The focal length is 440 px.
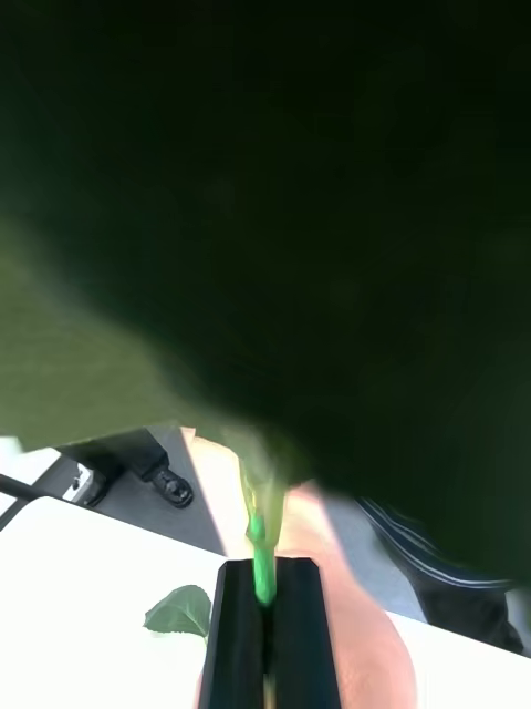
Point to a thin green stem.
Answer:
(261,554)

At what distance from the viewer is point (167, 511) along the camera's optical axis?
67.64 inches

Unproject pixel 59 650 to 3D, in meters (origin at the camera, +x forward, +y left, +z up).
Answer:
(0.579, 0.270, -0.397)

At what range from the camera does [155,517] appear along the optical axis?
1.716 m

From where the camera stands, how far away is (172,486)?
5.538 ft

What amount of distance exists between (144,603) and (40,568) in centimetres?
24.4

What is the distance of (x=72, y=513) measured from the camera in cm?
79.3

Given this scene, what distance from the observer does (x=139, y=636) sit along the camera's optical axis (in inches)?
21.70

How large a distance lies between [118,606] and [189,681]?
163 millimetres

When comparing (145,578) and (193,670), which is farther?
(145,578)

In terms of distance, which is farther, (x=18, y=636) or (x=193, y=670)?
(x=18, y=636)

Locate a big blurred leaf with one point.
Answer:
[166, 332]

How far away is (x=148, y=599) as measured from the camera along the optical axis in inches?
23.17

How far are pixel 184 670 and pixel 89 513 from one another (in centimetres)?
36.3

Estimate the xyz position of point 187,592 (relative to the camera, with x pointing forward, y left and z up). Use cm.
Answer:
(56.2, 9.4, -30.7)

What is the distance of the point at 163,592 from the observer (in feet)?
1.933

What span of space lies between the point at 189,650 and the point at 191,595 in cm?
6.2

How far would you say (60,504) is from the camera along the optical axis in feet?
2.716
